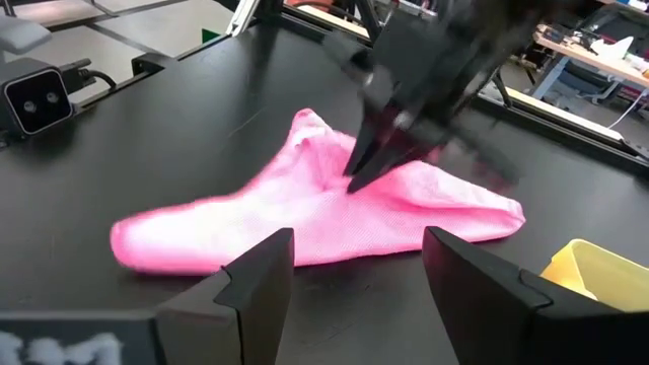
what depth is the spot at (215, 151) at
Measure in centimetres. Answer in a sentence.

The camera sees the spot at (215, 151) at a depth of 30.8 centimetres.

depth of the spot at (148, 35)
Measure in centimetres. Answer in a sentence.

The distance from the camera to the spot at (148, 35) comes out to 214.0 centimetres.

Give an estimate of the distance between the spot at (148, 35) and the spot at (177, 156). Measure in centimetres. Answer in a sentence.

The actual distance between the spot at (148, 35) and the spot at (177, 156) is close to 232.1 centimetres.

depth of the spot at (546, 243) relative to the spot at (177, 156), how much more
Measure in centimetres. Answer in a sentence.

Along the optical axis, the spot at (546, 243) is offset behind the spot at (177, 156) by 5.9 centimetres.

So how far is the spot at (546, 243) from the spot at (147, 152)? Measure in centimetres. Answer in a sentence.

Measured point to point, the spot at (546, 243) and the spot at (147, 152) are 40.5 centimetres apart.

